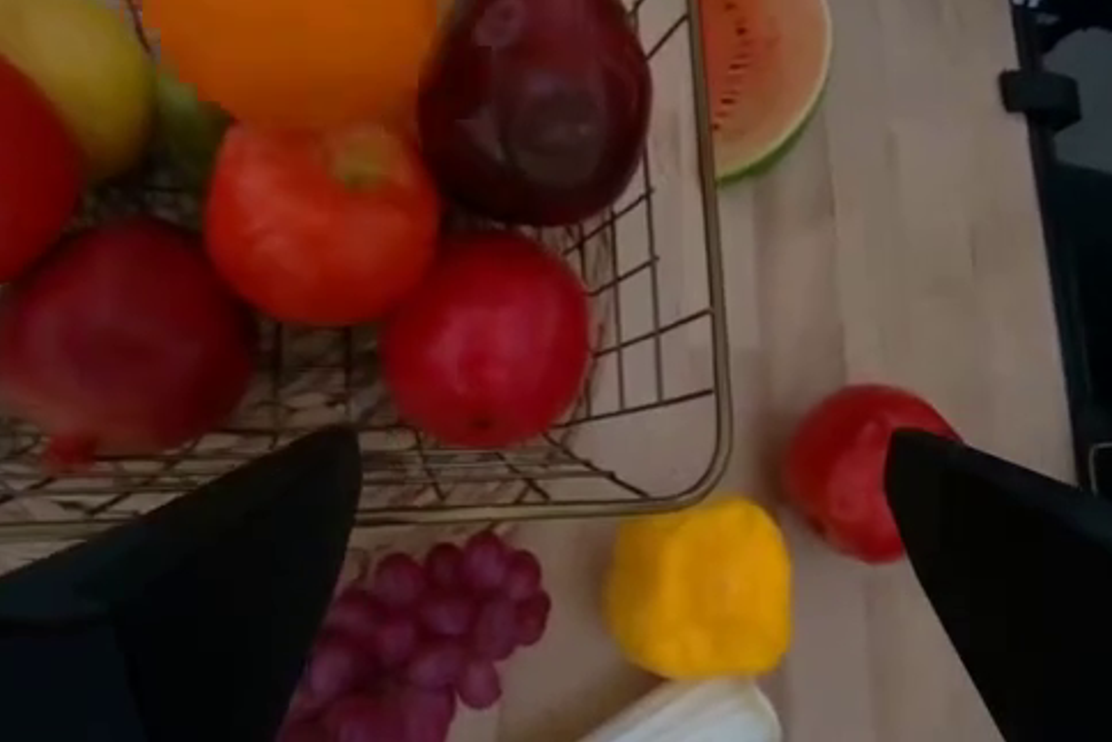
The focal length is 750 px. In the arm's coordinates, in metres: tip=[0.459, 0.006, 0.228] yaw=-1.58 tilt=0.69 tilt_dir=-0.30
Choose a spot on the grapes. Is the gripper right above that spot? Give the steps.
Grapes: at (433, 616)
Spot straight below the gripper: (520, 516)
Error right in the image ≈ -0.019 m
Error up in the image ≈ -0.030 m
Image right, in the arm's axes = (cos(yaw), sin(yaw)) = (cos(-1.58), sin(-1.58)) = (-0.009, -1.000)
Image up, in the arm's axes = (-sin(yaw), cos(yaw)) = (1.000, -0.009)
Move = error right × image right + error up × image up = -0.019 × (-0.009, -1.000) + (-0.030) × (1.000, -0.009) = (-0.030, 0.019) m
Target = tip + move = (0.459, 0.006) + (-0.030, 0.019) = (0.429, 0.025) m
Distance to move = √((-0.030)² + 0.019²) = 0.036 m
Lined up (within 0.02 m)? 0.036 ≥ 0.02, so no
